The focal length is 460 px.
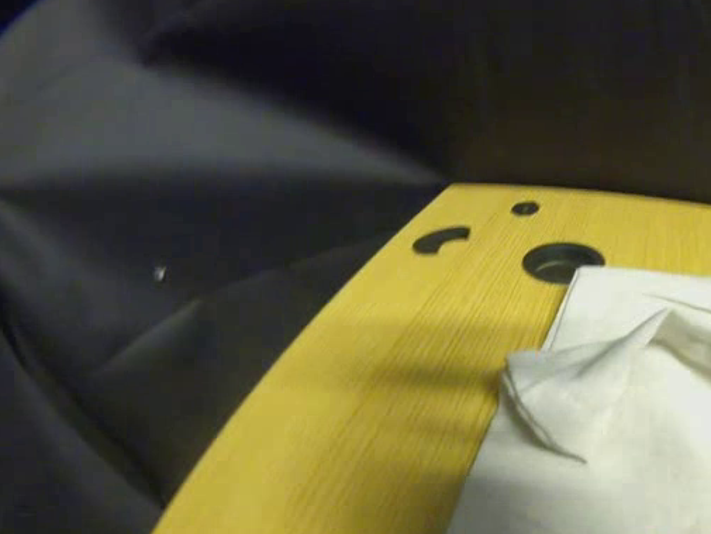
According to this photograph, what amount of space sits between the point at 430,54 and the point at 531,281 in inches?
8.43

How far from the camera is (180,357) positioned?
0.490 m

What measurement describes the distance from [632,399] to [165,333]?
1.582ft

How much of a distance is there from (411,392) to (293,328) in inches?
12.31

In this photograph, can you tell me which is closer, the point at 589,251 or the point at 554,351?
the point at 554,351

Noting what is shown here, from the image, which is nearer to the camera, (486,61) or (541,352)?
(541,352)

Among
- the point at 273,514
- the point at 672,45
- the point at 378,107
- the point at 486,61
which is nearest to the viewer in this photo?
the point at 273,514

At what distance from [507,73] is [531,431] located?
0.284m

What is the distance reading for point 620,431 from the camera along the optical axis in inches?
5.40

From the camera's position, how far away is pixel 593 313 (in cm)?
19.8

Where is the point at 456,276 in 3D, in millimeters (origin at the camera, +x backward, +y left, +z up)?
(-291, -66, -7)

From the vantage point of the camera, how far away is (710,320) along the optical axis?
154mm

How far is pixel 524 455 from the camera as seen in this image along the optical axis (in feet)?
0.480

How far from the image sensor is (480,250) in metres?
0.316

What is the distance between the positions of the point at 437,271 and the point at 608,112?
0.188m

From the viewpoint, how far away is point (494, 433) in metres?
0.163

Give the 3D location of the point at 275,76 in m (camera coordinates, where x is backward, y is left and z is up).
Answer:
(-0.380, 0.090, 0.197)

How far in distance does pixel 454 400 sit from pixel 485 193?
0.272 metres

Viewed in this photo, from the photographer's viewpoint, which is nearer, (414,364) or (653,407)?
(653,407)

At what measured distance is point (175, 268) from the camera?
1.573 feet

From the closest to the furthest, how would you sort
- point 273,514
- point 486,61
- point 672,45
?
1. point 273,514
2. point 672,45
3. point 486,61

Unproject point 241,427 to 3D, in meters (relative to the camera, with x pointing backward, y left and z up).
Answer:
(-0.222, 0.066, -0.089)

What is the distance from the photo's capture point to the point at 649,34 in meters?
0.216
